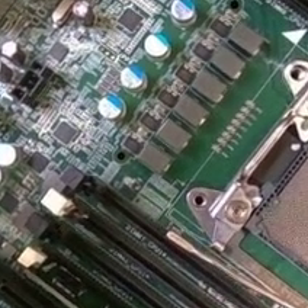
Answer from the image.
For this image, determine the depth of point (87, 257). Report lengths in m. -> approx. 0.203 metres
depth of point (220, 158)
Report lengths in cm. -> approx. 20.8 centimetres
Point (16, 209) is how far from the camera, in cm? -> approx. 21.2 centimetres
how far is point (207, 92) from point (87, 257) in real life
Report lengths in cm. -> approx. 7.2 centimetres
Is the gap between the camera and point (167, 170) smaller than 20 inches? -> yes
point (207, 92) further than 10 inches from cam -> no
